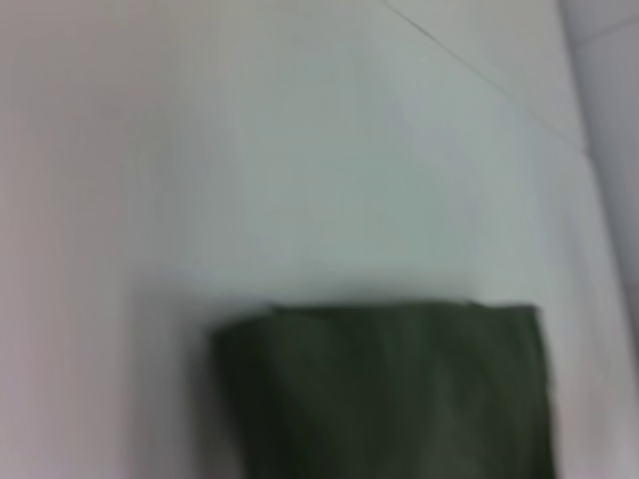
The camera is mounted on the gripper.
Where along the depth axis is point (485, 157), counting from the camera? Tell me briefly.
Maybe 56.2cm.
Which is farther from the spot the photo was taken from, point (416, 122) or point (568, 432)? Tell me briefly.
point (568, 432)
Looking at this photo, would you say point (577, 442) is nearer to the camera than point (86, 22)? Return a boolean.
False
